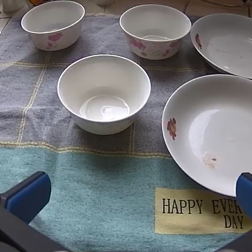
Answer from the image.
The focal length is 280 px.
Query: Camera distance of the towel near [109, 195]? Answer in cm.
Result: 30.7 centimetres
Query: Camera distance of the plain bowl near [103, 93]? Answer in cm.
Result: 37.9 centimetres
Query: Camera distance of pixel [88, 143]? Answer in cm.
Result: 34.4 centimetres
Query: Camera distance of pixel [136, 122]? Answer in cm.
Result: 36.6 centimetres
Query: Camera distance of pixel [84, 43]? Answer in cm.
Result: 46.6 centimetres
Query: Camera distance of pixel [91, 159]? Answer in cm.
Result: 33.2 centimetres
